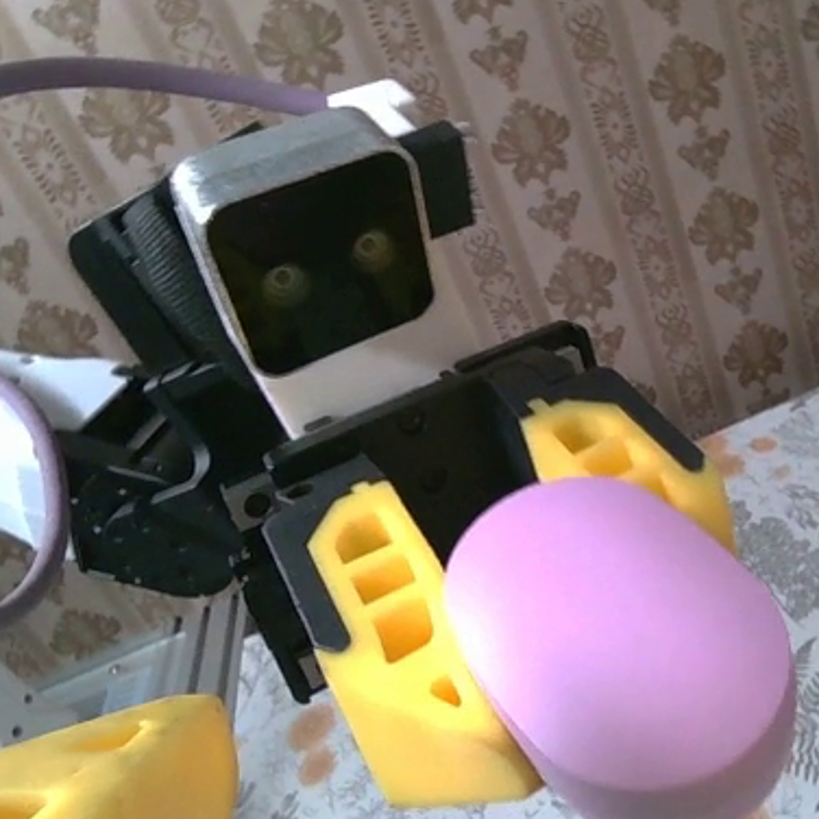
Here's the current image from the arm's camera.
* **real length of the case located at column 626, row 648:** 6 cm
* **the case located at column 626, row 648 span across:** 4 cm
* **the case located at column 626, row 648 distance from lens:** 12 cm
